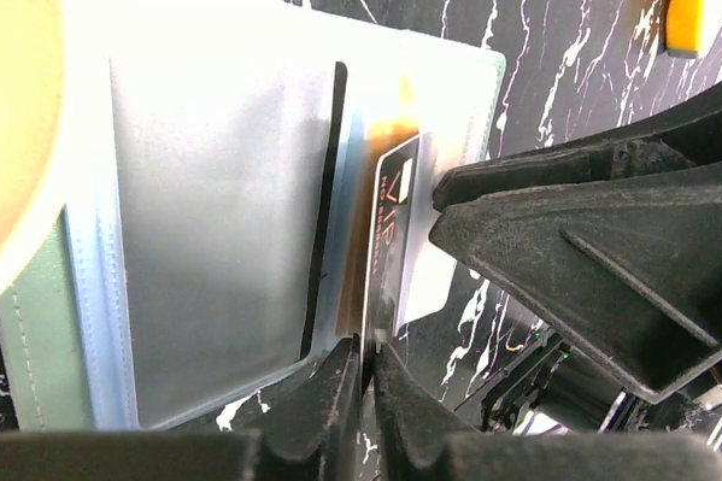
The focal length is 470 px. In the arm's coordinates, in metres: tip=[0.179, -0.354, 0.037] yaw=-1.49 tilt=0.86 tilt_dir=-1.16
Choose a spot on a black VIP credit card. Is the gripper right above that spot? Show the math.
Black VIP credit card: pixel (397, 163)
Where the gripper would land: (323, 326)
Error right in the image ≈ 0.021 m
Error up in the image ≈ 0.053 m
Image right, in the arm's axes = (cos(yaw), sin(yaw)) = (cos(-1.49), sin(-1.49)) = (0.081, -0.997)
Image up, in the arm's axes = (-sin(yaw), cos(yaw)) = (0.997, 0.081)
Move = error right × image right + error up × image up = 0.021 × (0.081, -0.997) + 0.053 × (0.997, 0.081) = (0.055, -0.017) m
Goal = tip + move = (0.179, -0.354) + (0.055, -0.017) = (0.234, -0.371) m
Distance to move = √(0.055² + (-0.017)²) = 0.058 m
Lined up (within 0.02 m)? 0.058 ≥ 0.02, so no
